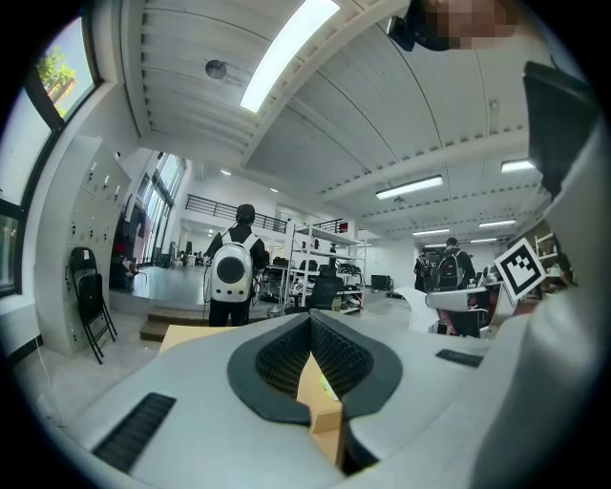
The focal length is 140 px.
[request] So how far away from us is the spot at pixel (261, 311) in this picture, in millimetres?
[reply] 2191
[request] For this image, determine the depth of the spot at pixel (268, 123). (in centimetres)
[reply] 134.0
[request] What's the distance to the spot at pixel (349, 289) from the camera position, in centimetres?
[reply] 318.5
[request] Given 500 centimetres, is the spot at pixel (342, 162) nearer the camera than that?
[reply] yes
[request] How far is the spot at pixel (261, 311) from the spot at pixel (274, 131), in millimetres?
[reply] 2713
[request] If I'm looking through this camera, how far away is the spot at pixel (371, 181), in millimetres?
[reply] 2290
